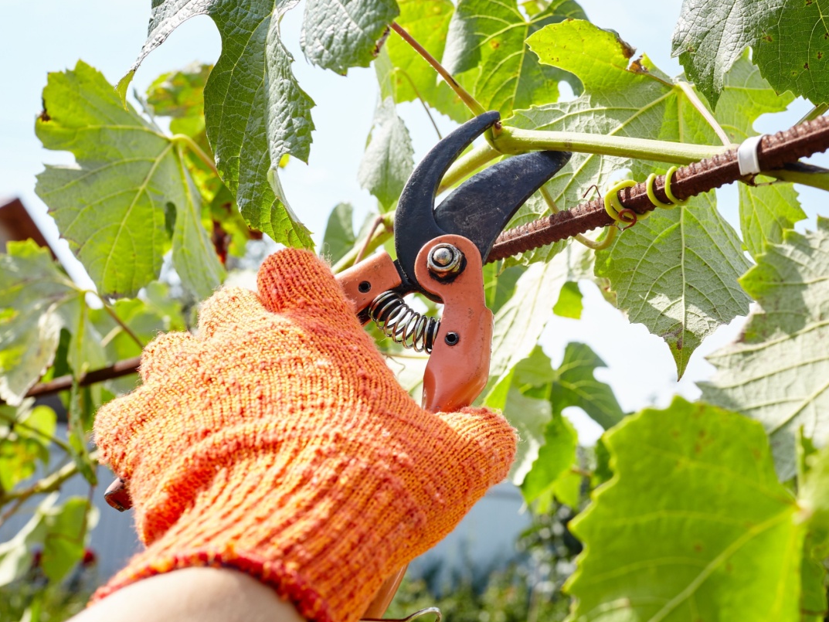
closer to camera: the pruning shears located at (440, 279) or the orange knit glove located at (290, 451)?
Going with the orange knit glove.
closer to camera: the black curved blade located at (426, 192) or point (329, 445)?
Going with point (329, 445).
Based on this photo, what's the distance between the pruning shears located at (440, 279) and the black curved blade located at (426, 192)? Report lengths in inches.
I get 1.3 inches.
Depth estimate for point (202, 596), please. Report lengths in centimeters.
Point (202, 596) sits about 28.6 centimeters away.
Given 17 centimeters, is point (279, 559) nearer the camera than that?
No
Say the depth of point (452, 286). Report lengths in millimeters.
Close to 415 millimeters.
